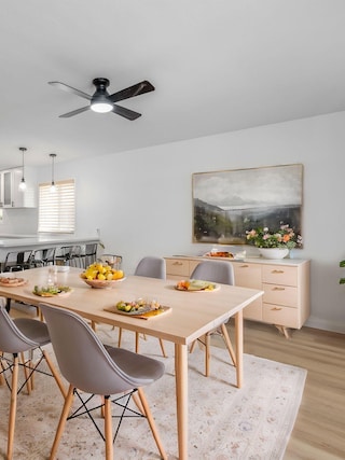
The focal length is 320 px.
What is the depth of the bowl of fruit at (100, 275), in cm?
241.0
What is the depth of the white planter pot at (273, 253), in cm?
366.4
